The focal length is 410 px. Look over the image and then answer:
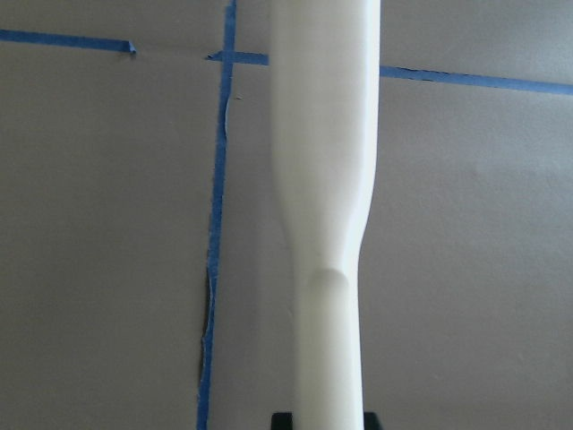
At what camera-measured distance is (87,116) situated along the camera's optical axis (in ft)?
1.20

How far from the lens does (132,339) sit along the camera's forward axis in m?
0.37

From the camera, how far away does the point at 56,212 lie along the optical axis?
363 mm

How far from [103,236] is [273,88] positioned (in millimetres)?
279

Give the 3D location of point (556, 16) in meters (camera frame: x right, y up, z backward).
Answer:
(0.271, 0.199, -0.415)

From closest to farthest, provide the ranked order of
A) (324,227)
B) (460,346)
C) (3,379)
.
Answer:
(324,227), (3,379), (460,346)

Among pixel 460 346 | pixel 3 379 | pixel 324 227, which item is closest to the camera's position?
pixel 324 227

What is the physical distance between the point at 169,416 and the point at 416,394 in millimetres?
236

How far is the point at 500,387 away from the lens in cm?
41.5

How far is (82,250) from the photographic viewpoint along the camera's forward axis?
36.6cm

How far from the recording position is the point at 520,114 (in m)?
0.41

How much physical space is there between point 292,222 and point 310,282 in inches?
0.81

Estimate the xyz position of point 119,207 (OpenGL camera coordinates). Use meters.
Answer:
(-0.150, 0.006, -0.369)

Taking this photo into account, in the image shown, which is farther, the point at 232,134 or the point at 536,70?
the point at 536,70

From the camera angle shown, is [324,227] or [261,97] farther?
[261,97]

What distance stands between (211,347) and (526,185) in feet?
1.14

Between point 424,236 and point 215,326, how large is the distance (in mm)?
217

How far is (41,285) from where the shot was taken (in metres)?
0.36

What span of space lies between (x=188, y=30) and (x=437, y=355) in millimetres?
387

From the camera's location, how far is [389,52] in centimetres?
39.5

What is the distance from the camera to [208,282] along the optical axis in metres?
0.38

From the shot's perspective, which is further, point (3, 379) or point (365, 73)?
point (3, 379)

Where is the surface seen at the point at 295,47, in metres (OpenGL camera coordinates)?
(0.003, 0.056, -0.141)
